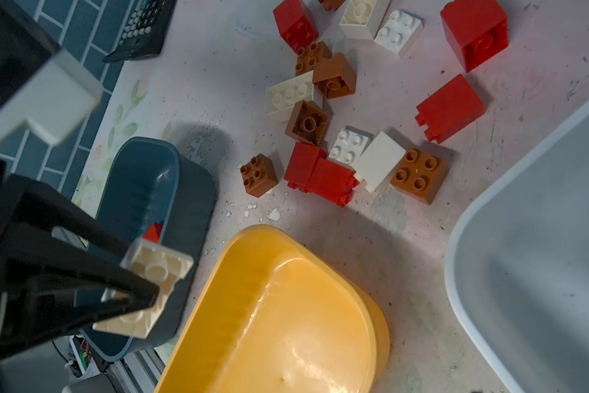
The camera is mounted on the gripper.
Toward the brown brick at (259, 174), the yellow tray at (281, 355) must move in the image in this vertical direction: up.
direction to move the cream-white oblong lego at (402, 27) to reach the yellow tray at (281, 355), left or right: left
The way the cream-white oblong lego at (402, 27) must go, vertically in the frame, to land at the brown brick at (259, 174) is down.
For the brown brick at (259, 174) to get to the cream-white oblong lego at (402, 27), it must be dragged across the image to the right.
